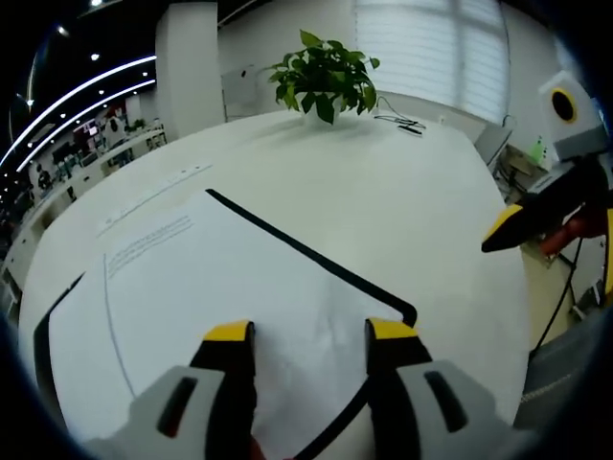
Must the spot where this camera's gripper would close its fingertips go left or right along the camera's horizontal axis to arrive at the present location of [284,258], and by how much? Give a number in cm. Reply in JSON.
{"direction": "left", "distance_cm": 2.3}

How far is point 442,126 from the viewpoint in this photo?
3.378 ft

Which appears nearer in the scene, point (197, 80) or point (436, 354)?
point (436, 354)

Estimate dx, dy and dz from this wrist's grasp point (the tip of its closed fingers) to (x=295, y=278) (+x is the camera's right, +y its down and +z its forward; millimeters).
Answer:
(-14, -22, 35)

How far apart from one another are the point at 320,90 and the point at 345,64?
0.484ft

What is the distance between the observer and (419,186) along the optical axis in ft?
0.95

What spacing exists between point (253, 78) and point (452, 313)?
10.722ft

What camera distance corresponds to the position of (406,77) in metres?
1.44

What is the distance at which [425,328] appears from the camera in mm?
120

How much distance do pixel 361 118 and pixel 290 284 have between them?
3.188 ft

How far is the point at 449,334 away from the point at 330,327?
0.10 m

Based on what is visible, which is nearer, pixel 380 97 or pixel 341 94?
pixel 341 94

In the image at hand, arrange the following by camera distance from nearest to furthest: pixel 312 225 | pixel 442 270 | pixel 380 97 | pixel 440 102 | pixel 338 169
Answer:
pixel 442 270, pixel 312 225, pixel 338 169, pixel 440 102, pixel 380 97

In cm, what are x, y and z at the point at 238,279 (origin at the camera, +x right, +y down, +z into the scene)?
(-5.5, 3.9, 15.0)

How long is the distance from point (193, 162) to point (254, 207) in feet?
1.00

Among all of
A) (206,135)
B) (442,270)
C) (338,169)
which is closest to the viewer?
(442,270)

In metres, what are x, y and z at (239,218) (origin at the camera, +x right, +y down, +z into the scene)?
(-0.075, -0.012, 0.213)

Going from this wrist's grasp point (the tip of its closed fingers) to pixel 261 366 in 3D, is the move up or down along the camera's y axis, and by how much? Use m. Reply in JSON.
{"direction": "down", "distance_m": 0.022}

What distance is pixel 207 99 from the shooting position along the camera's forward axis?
2047 millimetres

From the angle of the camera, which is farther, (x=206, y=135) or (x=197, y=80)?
(x=197, y=80)

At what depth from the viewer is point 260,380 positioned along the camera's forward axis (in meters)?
0.09

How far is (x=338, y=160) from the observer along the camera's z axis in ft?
1.21

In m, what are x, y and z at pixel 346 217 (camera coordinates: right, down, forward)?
(0.042, -0.015, 0.226)

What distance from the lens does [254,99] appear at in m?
2.49

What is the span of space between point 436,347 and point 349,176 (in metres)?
0.27

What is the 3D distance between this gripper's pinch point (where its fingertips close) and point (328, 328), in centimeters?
1.0

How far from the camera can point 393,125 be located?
0.76 meters
